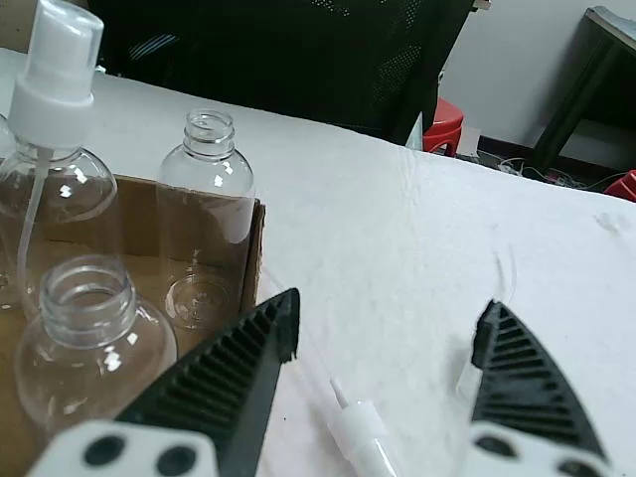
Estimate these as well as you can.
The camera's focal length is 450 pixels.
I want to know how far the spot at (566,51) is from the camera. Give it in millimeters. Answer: Somewhere near 1667 mm.
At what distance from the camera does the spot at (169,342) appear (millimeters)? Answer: 131 mm.
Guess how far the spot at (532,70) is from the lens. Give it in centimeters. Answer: 171.3 cm.
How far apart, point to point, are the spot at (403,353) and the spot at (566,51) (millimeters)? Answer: Around 1817 mm.
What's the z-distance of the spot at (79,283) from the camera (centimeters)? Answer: The depth is 10.2 cm.
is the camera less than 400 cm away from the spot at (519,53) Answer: yes
